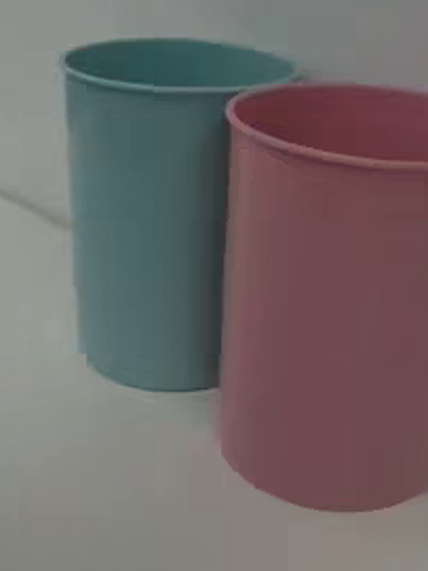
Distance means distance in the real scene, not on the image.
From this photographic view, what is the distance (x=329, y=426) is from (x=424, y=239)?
0.117 meters

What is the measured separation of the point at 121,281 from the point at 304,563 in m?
0.230

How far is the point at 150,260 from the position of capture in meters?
0.559

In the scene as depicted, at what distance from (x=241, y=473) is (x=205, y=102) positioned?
22.7cm

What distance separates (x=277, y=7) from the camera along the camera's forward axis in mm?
611

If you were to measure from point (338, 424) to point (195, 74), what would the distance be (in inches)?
12.58

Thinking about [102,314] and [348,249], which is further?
[102,314]

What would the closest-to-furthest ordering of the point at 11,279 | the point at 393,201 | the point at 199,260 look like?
the point at 393,201, the point at 199,260, the point at 11,279

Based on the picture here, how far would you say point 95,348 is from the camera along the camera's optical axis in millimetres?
606

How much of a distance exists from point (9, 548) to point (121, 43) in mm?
383

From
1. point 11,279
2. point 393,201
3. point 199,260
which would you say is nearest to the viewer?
point 393,201

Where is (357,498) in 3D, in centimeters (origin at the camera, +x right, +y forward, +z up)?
(8.4, 48.0, -12.5)

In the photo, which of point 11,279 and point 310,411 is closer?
point 310,411

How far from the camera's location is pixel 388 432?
466 mm

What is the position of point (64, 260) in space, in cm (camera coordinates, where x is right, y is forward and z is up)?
(-14.1, 78.2, 2.3)

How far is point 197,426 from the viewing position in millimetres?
554

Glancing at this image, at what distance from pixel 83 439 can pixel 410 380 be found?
0.214 m

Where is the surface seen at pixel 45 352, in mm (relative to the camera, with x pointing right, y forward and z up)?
(-129, 631, -52)

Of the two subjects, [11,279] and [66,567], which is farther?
[11,279]

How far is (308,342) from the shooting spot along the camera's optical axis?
44.9 centimetres

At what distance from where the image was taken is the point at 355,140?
551 mm

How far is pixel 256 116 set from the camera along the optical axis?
511mm

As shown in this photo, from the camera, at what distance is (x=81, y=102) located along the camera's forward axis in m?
0.538
